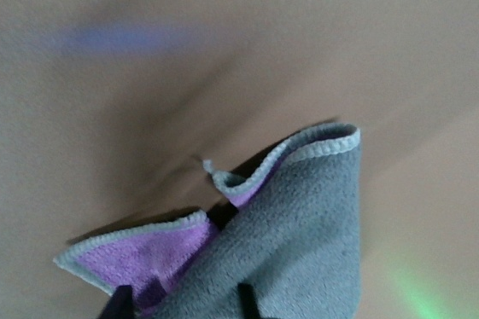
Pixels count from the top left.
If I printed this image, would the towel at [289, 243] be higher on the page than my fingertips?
yes
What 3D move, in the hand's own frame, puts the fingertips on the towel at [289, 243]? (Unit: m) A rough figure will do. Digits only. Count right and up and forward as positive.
(+0.05, +0.03, -0.02)
